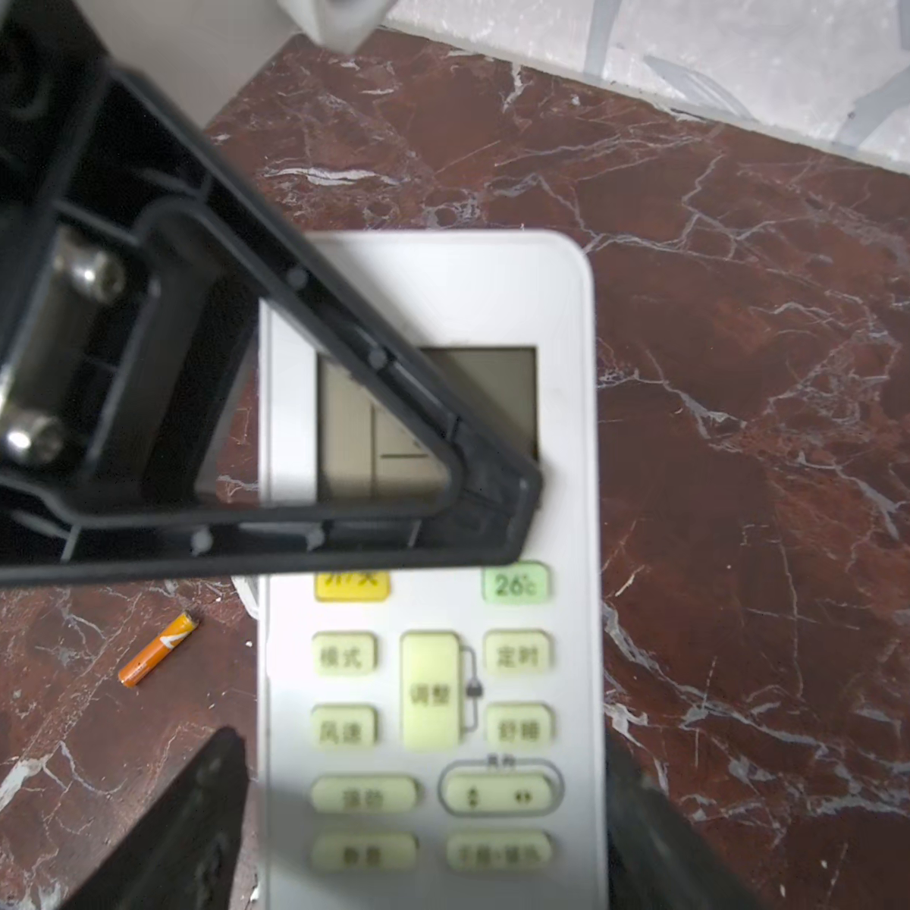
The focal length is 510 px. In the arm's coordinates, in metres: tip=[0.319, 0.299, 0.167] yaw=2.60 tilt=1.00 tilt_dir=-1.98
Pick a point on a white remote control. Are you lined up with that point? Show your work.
White remote control: pixel (430, 725)
Where the gripper would land if lowered straight down: (397, 751)
Offset right in the picture: about 0.009 m
Offset up in the picture: about 0.003 m
Picture right, in the arm's axes = (cos(yaw), sin(yaw)) = (cos(2.60), sin(2.60)) = (-0.857, 0.516)
Picture up, in the arm's axes = (-sin(yaw), cos(yaw)) = (-0.516, -0.857)
Move = offset right * picture right + offset up * picture up = 0.009 * (-0.857, 0.516) + 0.003 * (-0.516, -0.857) = (-0.009, 0.002) m
New position = tip + move = (0.319, 0.299) + (-0.009, 0.002) = (0.310, 0.301) m
Distance to move = sqrt((-0.009)^2 + 0.002^2) = 0.009 m
Lined up (within 0.02 m)? 0.009 < 0.02, so yes
